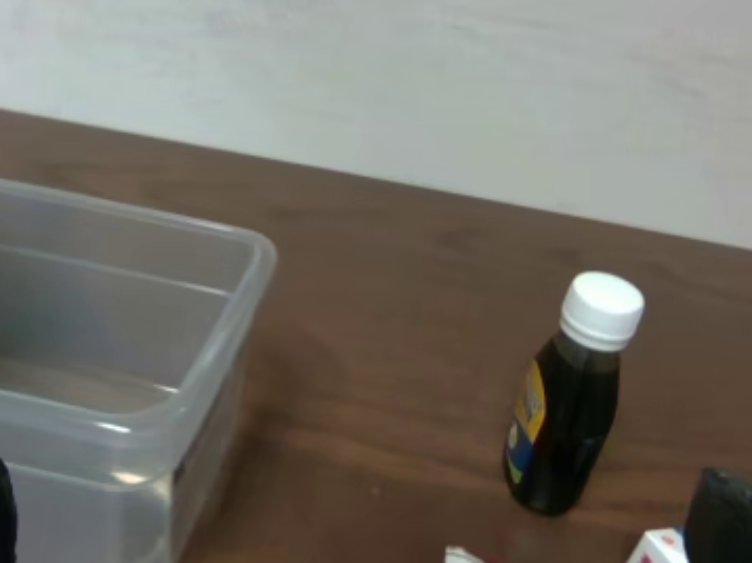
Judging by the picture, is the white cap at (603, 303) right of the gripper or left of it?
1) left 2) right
2
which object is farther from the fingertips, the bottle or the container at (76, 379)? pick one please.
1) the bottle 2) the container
2
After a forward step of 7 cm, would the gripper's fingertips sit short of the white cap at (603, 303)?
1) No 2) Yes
2
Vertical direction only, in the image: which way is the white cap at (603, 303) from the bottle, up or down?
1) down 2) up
2
